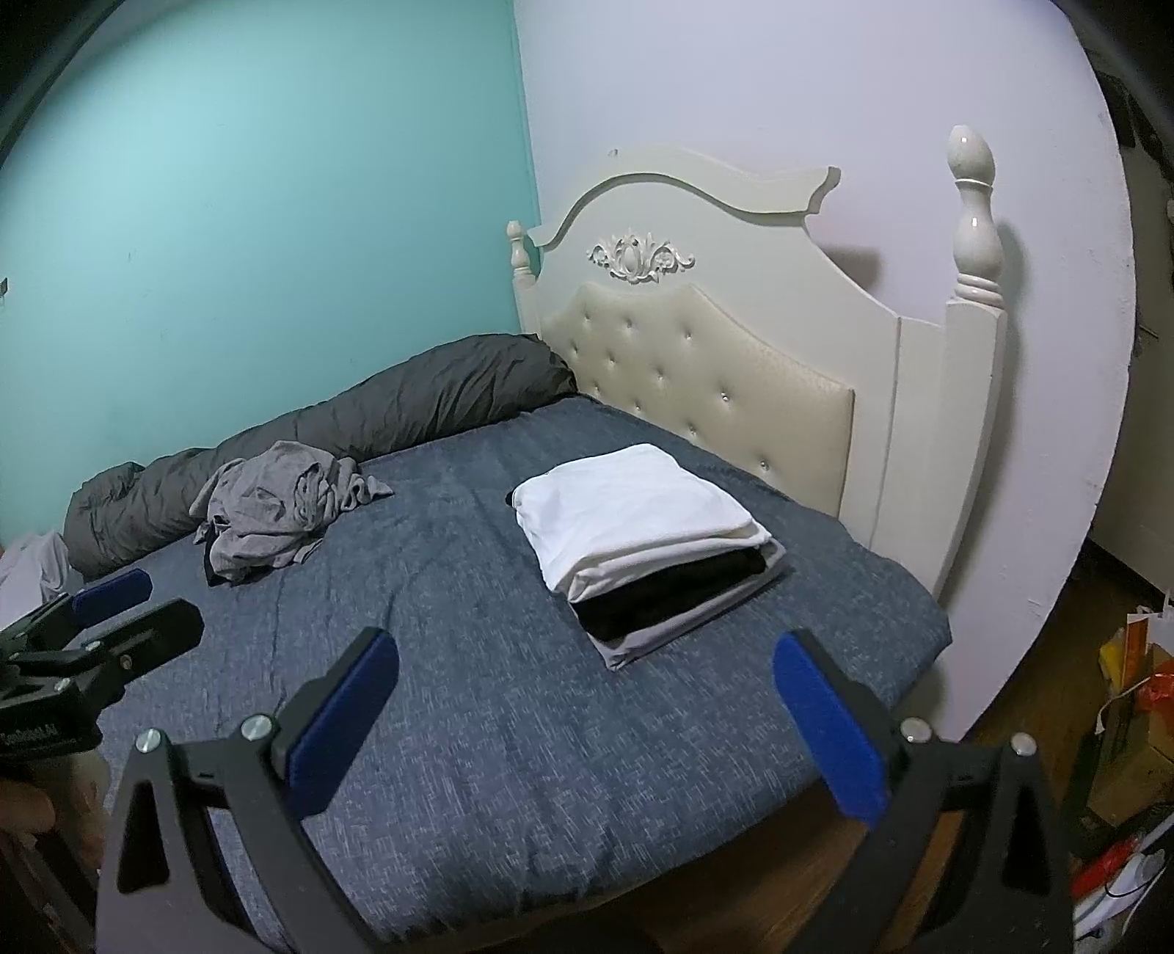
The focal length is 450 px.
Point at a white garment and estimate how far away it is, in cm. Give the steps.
Pixel: (605, 521)
Edge pixels: (531, 545), (718, 487)
Size in pixels = sqrt((718 - 531)^2 + (545 - 487)^2) = 196 px
True size: about 24.1 cm
Distance = focal length * true size / size in pixels = 450 * 24.1 / 196 = 55.3 cm
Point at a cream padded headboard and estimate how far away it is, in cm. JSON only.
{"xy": [650, 356], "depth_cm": 89.4}
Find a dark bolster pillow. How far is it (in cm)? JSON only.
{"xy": [483, 379], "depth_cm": 114.5}
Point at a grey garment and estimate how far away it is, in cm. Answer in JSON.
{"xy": [266, 508], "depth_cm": 79.6}
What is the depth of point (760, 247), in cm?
55.0
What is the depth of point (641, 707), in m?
0.42
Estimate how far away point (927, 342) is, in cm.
38.7
